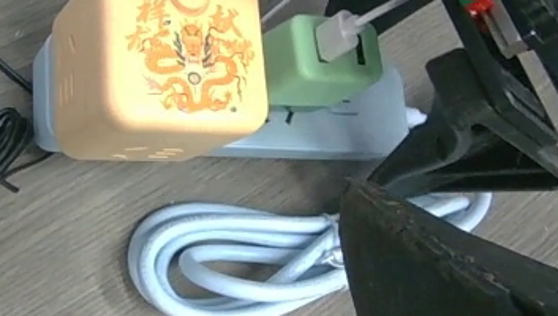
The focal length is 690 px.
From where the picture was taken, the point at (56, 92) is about 23cm away.
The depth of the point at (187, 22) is 21cm.
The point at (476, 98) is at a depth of 20cm.
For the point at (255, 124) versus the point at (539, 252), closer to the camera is the point at (255, 124).
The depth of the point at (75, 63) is 21cm.
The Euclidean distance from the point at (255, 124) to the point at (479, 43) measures 7cm.
